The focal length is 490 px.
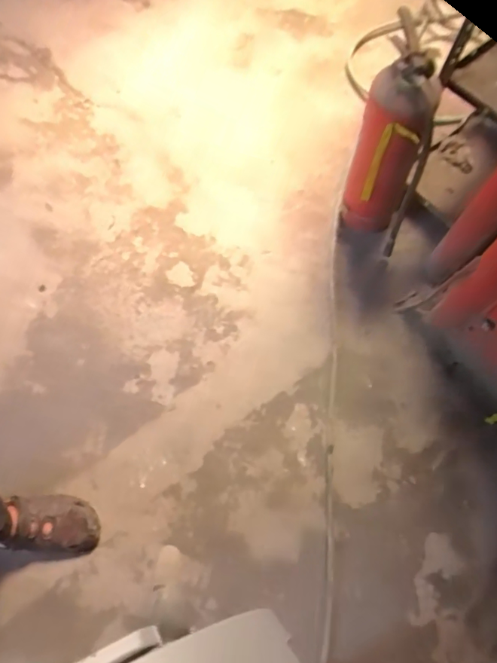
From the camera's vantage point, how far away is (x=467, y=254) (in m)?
1.045

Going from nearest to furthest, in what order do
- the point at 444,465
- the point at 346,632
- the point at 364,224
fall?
1. the point at 346,632
2. the point at 444,465
3. the point at 364,224

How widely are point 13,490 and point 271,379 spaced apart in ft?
1.996

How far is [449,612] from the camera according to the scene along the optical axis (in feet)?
3.266

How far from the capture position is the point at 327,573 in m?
1.010

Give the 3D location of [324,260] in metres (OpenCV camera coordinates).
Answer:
(0.190, -0.177, 1.231)

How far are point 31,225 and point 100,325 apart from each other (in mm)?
361

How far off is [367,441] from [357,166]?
24.34 inches

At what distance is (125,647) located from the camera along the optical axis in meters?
0.331

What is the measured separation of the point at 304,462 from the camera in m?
1.077

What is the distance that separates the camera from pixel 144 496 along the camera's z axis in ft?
3.442

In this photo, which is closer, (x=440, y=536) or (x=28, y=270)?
(x=440, y=536)

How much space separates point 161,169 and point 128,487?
82.2 centimetres

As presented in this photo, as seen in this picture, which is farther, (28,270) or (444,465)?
(28,270)

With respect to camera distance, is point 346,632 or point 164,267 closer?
point 346,632

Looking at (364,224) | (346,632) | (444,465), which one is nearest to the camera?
(346,632)

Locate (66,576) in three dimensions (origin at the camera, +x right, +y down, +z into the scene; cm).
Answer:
(-37.5, 50.5, 101.8)

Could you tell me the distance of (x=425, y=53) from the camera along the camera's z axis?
841mm

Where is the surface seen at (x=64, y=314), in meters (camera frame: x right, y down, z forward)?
(-0.452, -0.042, 1.212)

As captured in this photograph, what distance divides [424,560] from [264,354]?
556 mm

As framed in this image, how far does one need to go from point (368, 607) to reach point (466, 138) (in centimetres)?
116.7

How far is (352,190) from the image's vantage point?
1.119m

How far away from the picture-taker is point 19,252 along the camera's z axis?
1266 mm
